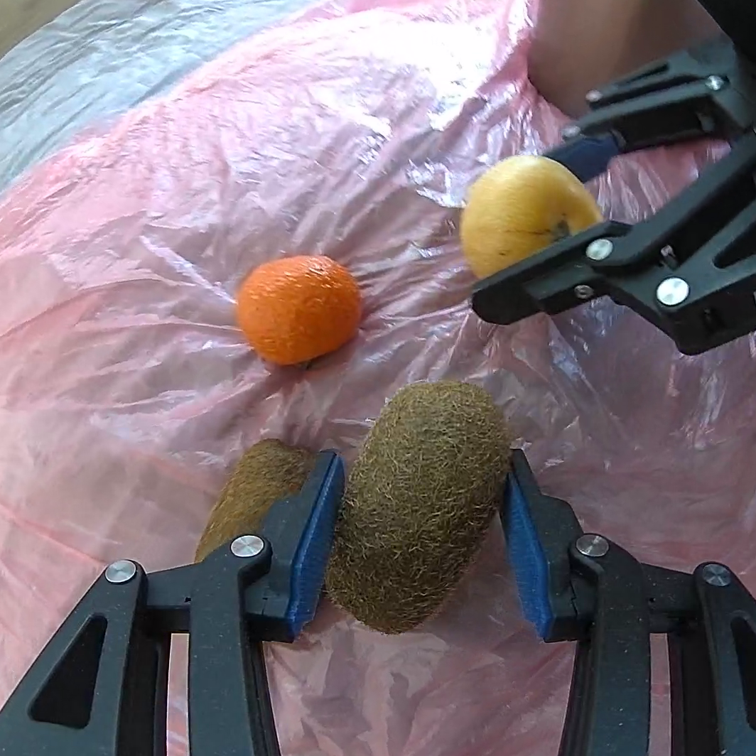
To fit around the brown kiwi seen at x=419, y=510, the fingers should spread 3.8 cm.
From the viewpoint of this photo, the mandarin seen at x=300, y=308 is 14.9 cm away.
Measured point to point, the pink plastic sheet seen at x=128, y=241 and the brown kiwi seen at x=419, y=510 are 19.8 cm apart.
